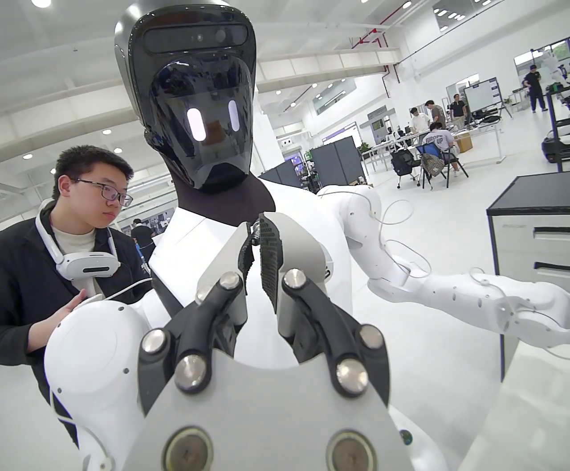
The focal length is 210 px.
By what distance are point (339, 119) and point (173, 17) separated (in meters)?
7.178

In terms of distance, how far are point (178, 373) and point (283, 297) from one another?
0.141 feet

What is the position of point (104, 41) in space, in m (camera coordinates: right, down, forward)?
(-2.689, -3.076, 3.219)

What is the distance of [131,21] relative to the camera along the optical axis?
0.193m

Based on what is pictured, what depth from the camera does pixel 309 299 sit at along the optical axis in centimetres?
8.0

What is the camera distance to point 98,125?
4.029 metres

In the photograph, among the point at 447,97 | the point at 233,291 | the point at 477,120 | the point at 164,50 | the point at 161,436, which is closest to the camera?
the point at 161,436

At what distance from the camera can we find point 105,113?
386.9 centimetres

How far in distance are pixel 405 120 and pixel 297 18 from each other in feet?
13.015

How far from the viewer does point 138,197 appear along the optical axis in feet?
19.366

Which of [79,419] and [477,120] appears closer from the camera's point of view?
[79,419]

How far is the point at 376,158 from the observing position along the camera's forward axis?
17.977 feet

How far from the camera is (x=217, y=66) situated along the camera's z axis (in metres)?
0.233

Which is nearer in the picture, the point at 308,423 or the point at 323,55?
the point at 308,423

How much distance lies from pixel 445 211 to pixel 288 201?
129.52 inches

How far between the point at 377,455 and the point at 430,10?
817.1 centimetres

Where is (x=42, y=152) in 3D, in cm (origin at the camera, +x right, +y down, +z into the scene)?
(-483.5, -167.3, 431.0)

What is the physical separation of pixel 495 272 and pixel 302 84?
21.154ft

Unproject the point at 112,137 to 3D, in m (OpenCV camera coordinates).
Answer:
(-3.751, -2.220, 4.992)

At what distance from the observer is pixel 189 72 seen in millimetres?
222

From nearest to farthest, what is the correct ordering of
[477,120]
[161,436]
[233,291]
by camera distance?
[161,436]
[233,291]
[477,120]

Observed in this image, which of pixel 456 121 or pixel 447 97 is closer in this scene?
pixel 456 121

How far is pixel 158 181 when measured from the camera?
5991 mm
